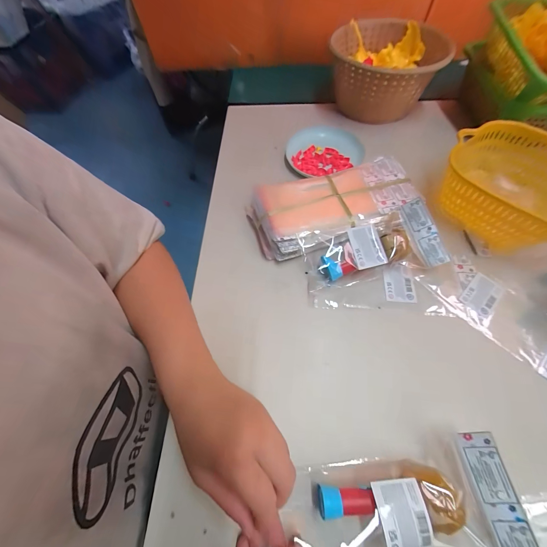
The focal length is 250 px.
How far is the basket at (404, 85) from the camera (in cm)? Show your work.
Endpoints: (330, 52), (455, 52)
Physical span ≈ 26.9 cm
Apparent span = 455 - 330 = 125 px
Depth = focal length · physical span / apparent span = 250 · 26.9 / 125 = 53.8 cm
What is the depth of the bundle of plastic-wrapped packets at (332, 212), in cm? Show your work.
Endpoints: (254, 227), (409, 179)
Physical span ≈ 26.7 cm
Apparent span = √((409 - 254)² + (227 - 179)²) = 162 px
Depth = focal length · physical span / apparent span = 250 · 26.7 / 162 = 41.2 cm
